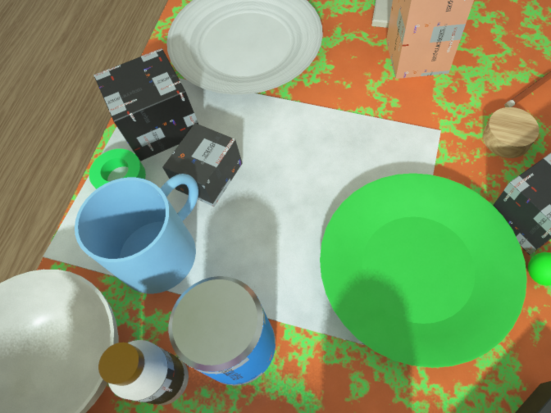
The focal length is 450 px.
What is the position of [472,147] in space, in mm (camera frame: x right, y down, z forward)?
(239, -71, 533)

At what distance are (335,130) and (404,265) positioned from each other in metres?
0.19

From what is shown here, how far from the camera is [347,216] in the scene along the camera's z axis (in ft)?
1.59

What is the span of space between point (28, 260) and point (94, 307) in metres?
1.18

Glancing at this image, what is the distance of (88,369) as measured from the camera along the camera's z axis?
1.497ft

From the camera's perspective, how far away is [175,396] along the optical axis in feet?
1.40

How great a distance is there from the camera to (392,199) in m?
0.49

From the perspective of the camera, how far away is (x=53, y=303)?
47.4 centimetres

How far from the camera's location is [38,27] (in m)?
1.97

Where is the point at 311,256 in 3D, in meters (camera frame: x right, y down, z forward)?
(0.039, 0.054, 0.487)

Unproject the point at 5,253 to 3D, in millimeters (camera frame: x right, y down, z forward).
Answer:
(-848, 148, 1503)

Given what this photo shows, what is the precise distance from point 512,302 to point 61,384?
0.44 m

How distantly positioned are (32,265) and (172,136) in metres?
1.15

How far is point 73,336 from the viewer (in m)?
0.47

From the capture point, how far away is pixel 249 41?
63.5cm

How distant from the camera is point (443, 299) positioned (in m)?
0.45

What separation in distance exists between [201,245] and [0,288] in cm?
18.8
